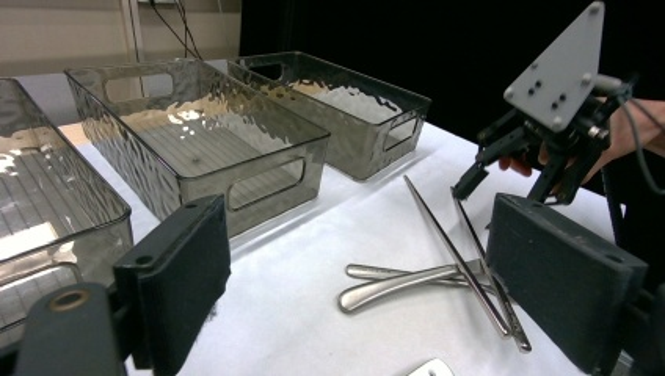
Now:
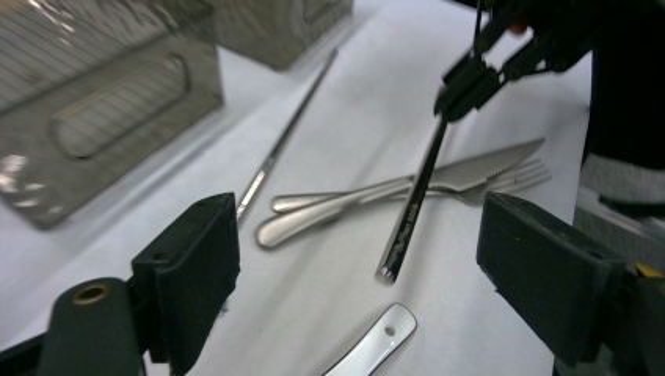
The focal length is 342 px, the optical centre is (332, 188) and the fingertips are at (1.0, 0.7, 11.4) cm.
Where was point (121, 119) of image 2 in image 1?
[256, 191]
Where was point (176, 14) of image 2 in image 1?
[305, 134]
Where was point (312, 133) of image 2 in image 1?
[380, 226]
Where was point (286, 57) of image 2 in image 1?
[365, 172]
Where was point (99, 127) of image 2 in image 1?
[242, 193]
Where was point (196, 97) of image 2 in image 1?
[302, 188]
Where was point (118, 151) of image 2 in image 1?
[252, 210]
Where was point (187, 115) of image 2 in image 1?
[294, 199]
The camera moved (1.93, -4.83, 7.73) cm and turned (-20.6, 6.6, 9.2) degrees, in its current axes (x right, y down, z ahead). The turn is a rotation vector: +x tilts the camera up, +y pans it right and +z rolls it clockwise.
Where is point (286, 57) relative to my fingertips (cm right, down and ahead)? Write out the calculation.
In image 1: (365, 172)
Lens distortion: small
Without the rotation = (365, 172) rotated by (20.6, -6.6, -9.2) degrees = (313, 39)
Parallax in x = 313 - 286 = 27 px
Pixels from centre = 313 - 332 = -19 px
Depth = (focal length * move right - pixels from centre * move ahead) / parallax = (342 * 1.93 - (-19) * 7.73) / 27 = (660.06 - (-146.87)) / 27 = 806.93 / 27 = 29.9 cm
Right of the camera = (x - centre x) * depth / focal length = (286 - 332) * 29.9 / 342 = -4.0 cm
Down from the camera = (y - centre y) * depth / focal length = (57 - 188) * 29.9 / 342 = -11.5 cm
Offset = (right, down, depth) - fingertips = (-4.0, -11.5, 29.9) - (1.0, 0.7, 11.4) = (-5.0, -12.2, 18.5) cm
Would closing now pinch that exact spot? no
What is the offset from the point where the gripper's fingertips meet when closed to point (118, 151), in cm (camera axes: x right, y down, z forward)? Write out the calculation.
In image 1: (252, 210)
Lens distortion: small
Without the rotation = (252, 210) rotated by (20.6, -6.6, -9.2) degrees = (200, 100)
Parallax in x = 200 - 118 = 82 px
Pixels from centre = 200 - 332 = -132 px
Depth = (focal length * move right - pixels from centre * move ahead) / parallax = (342 * 1.93 - (-132) * 7.73) / 82 = (660.06 - (-1020.36)) / 82 = 1680.42 / 82 = 20.5 cm
Right of the camera ~ -13.0 cm
Down from the camera ~ -2.2 cm
Offset = (right, down, depth) - fingertips = (-13.0, -2.2, 20.5) - (1.0, 0.7, 11.4) = (-14.0, -2.9, 9.1) cm
Would closing now pinch that exact spot? no
